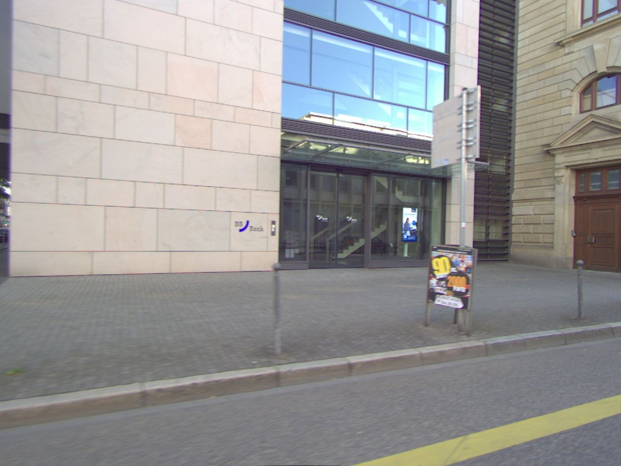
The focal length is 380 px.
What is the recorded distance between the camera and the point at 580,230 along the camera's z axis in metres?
15.8

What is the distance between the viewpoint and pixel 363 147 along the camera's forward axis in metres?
13.7

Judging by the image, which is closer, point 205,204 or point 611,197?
point 205,204

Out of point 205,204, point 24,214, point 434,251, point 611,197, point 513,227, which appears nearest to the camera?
point 434,251

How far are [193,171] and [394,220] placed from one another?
3171 centimetres

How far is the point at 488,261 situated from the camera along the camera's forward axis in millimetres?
15121

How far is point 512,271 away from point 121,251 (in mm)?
11646

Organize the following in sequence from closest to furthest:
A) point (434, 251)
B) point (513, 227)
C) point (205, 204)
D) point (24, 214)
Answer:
point (434, 251) → point (24, 214) → point (205, 204) → point (513, 227)

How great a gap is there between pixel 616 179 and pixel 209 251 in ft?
49.8

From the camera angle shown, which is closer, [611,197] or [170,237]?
[170,237]

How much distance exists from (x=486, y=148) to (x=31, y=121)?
54.4ft

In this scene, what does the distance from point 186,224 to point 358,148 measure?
6.59 meters

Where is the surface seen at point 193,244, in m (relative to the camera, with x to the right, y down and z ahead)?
(-3.30, 0.30, 10.71)

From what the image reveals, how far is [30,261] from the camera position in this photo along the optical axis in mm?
9015

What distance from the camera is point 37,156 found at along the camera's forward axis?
355 inches

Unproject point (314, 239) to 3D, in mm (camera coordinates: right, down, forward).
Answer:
(358, 588, 35469)

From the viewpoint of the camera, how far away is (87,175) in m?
9.51

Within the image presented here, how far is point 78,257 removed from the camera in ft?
31.1

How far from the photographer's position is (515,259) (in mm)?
16085

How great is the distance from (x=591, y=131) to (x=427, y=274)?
41.7 ft

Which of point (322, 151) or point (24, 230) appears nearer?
point (24, 230)

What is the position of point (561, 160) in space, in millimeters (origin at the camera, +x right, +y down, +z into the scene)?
(10199, -2829, 15758)

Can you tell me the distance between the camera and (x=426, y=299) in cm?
718
